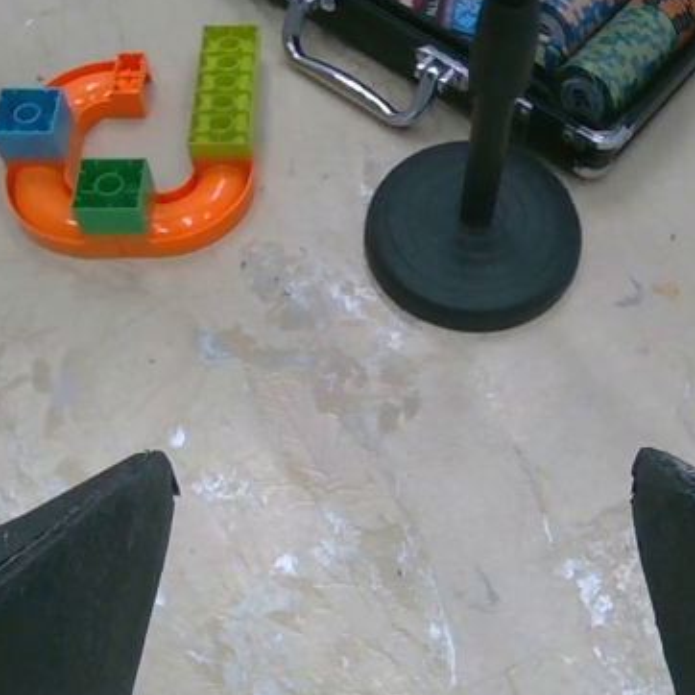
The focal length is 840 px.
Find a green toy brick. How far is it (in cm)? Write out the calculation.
Location: (112, 179)
Opposite edges: (75, 196), (154, 196)
Size in pixels = 154 - 75 = 79 px
Real size ≈ 3.8 cm
Distance = focal length × real size / size in pixels = 840 × 3.8 / 79 = 40.4 cm
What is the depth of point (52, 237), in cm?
40.8
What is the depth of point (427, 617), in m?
0.340
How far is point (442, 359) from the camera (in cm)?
39.7
